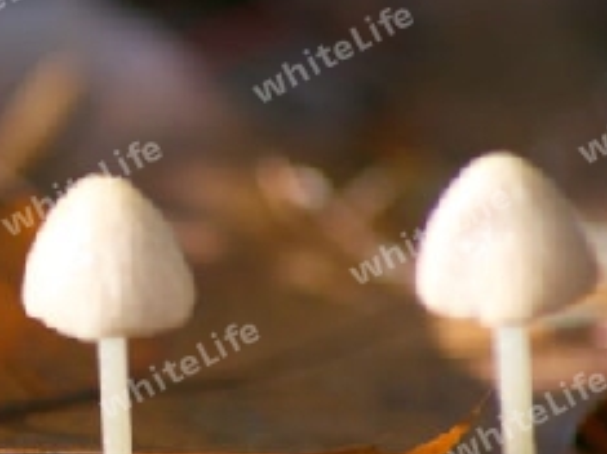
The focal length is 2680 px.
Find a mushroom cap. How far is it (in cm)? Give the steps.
Pixel: (502, 246)
Endpoints: (419, 256), (585, 236)
Apparent size = √((585 - 419)² + (256 - 236)²) = 167 px
Physical size ≈ 1.0 cm
Depth = focal length × physical size / apparent size = 2680 × 1.0 / 167 = 16.0 cm
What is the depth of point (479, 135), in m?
0.288
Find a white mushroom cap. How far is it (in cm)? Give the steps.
Pixel: (107, 266)
Endpoints: (42, 225), (189, 315)
Apparent size = √((189 - 42)² + (315 - 225)²) = 172 px
Physical size ≈ 1.1 cm
Depth = focal length × physical size / apparent size = 2680 × 1.1 / 172 = 17.1 cm
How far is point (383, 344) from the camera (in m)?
0.215
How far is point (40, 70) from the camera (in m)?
0.293
